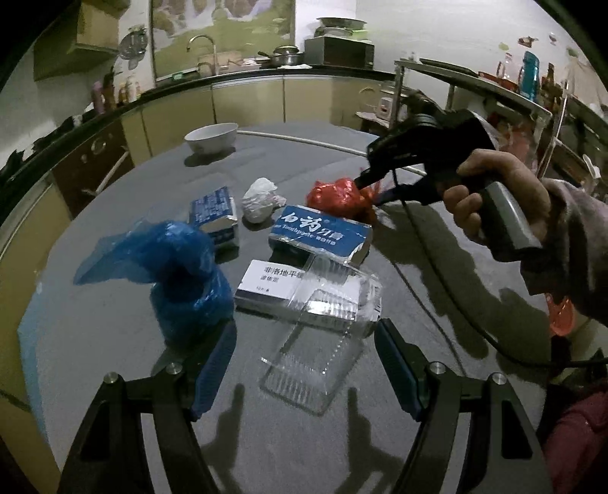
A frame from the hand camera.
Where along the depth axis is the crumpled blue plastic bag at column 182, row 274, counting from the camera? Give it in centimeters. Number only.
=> 14.0
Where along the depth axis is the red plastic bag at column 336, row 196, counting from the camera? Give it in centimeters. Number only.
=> 24.9
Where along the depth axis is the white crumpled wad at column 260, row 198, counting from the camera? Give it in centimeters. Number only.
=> 26.5
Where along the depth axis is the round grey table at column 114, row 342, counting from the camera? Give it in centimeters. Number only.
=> 16.6
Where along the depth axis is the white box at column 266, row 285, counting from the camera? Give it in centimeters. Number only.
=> 20.3
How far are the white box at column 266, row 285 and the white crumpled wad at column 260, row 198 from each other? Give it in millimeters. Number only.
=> 115
